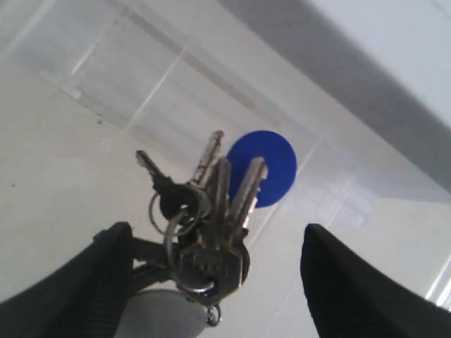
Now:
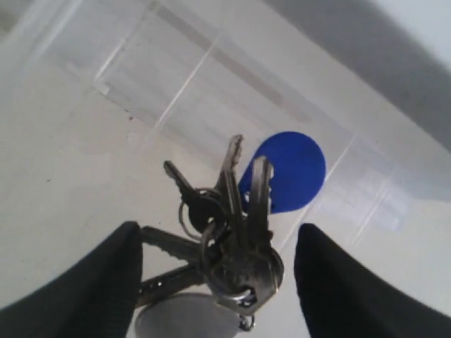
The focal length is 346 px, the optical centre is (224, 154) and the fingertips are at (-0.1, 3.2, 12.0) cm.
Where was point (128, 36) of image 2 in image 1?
[100, 40]
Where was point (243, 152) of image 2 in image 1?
[221, 148]
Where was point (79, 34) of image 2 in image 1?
[49, 37]
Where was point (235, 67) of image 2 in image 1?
[206, 72]
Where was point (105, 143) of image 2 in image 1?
[76, 147]
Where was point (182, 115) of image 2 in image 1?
[157, 119]
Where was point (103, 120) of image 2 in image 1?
[74, 124]
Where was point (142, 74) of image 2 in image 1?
[114, 78]
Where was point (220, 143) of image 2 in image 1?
[196, 147]
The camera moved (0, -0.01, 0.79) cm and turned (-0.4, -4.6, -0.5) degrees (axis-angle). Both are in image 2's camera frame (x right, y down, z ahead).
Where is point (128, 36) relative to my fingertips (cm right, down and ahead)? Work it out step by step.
Match in image 1: (100, 40)
Lens distortion: small
Corrected for the turn = (100, 40) rotated by (0.4, 4.6, 0.5) degrees = (131, 39)
Shift in x = 131 − 128 = 3 px, too small to triangulate
Estimated depth ≈ 27.2 cm
Right of the camera = (x − centre x) × depth / focal length = (128 − 224) × 27.2 / 346 = -7.5 cm
Down from the camera = (y − centre y) × depth / focal length = (36 − 154) × 27.2 / 346 = -9.3 cm
From the fingertips = (right, down, depth) − fingertips = (-7.5, -9.3, 27.2) − (-0.1, 3.2, 12.0) = (-7.4, -12.5, 15.2) cm
Between the fingers? no
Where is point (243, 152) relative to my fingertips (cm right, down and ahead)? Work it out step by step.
Match in image 1: (221, 148)
Lens distortion: small
Corrected for the turn = (221, 148) rotated by (0.4, 4.6, 0.5) degrees = (249, 146)
Shift in x = 249 − 243 = 6 px, too small to triangulate
Estimated depth ≈ 29.4 cm
Right of the camera = (x − centre x) × depth / focal length = (243 − 224) × 29.4 / 346 = 1.6 cm
Down from the camera = (y − centre y) × depth / focal length = (152 − 154) × 29.4 / 346 = -0.2 cm
From the fingertips = (right, down, depth) − fingertips = (1.6, -0.2, 29.4) − (-0.1, 3.2, 12.0) = (1.7, -3.4, 17.4) cm
Between the fingers? no
